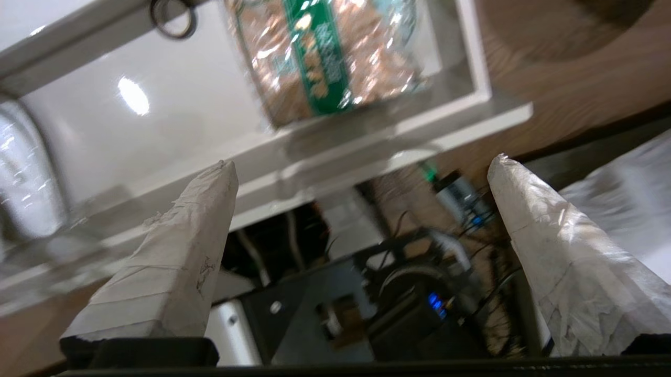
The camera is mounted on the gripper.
1. The surface at (655, 200) and the surface at (251, 234): which one is nearer to the camera?
surface at (655, 200)
2. Depth reading at the surface at (456, 174)? Measure in inches. No need to be exact. Just the number.
43
3. which of the surface at (513, 89) and the surface at (641, 158) does the camera see from farther away
surface at (513, 89)
4. How far is the surface at (531, 55) from me, looking through this camera? Measure in inches. No need to be exact. Just the number.
37
5. Say the depth of the surface at (319, 57). Measure in inches. No need to be exact. Just the number.
20
6. Now find how far the surface at (641, 158) is from the surface at (319, 57). Measure in inches. No need to be exact. Just the number.
29
